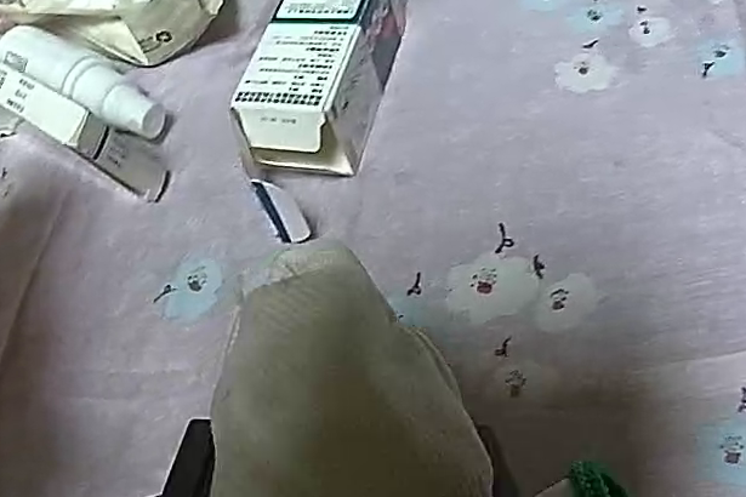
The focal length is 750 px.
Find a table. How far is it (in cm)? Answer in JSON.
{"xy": [653, 21], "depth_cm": 25.6}
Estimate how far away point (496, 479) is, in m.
0.10
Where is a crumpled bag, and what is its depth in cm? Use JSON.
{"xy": [119, 9], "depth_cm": 27.9}
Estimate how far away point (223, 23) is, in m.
0.31
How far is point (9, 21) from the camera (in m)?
0.32
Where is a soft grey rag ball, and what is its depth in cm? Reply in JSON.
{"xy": [349, 457], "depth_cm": 8.8}
